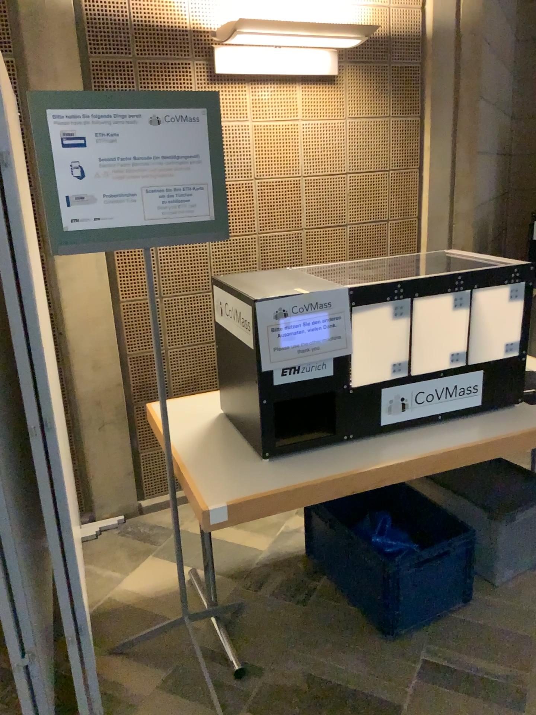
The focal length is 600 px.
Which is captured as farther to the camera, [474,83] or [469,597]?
[474,83]

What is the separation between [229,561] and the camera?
253 centimetres

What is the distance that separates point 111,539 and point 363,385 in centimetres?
155

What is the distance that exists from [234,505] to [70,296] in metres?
1.39

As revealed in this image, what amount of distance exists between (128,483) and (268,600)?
0.97 m

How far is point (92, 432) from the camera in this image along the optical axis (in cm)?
279

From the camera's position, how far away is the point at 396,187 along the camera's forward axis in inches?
123

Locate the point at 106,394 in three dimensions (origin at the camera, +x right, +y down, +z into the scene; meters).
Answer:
(-0.74, 0.20, 2.75)

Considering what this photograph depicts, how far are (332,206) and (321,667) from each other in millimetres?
2064

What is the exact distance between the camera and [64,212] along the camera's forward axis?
1.55 meters

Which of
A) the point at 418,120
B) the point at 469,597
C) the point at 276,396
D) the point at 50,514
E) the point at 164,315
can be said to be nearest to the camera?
the point at 50,514

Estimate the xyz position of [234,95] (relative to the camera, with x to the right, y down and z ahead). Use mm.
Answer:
(-146, -1147, 2682)

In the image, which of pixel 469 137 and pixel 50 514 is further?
pixel 469 137

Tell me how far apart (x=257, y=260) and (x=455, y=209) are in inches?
47.2

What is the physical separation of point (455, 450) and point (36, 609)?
51.9 inches

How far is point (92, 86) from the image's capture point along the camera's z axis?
2418 millimetres

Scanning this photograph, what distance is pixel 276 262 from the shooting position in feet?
9.75

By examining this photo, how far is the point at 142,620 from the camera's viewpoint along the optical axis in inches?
88.0

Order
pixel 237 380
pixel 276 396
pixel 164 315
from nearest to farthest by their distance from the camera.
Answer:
pixel 276 396, pixel 237 380, pixel 164 315

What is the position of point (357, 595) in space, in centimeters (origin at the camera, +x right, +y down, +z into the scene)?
(34, 91, 222)

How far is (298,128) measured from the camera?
2.84 metres

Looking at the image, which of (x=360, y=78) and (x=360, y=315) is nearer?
(x=360, y=315)

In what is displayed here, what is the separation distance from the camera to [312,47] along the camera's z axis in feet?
8.28
